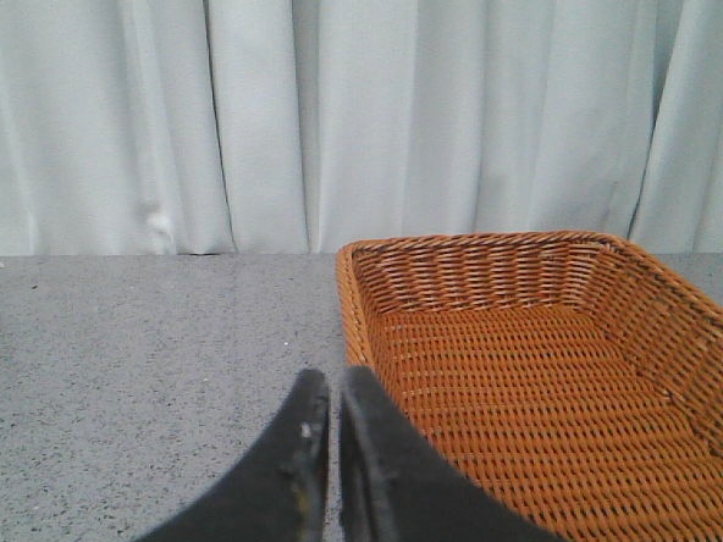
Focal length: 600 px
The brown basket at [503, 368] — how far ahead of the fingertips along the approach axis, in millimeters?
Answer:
274 mm ahead.
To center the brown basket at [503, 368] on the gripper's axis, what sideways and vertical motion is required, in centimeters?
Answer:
Move 12.4 cm to the right and 14.3 cm down.
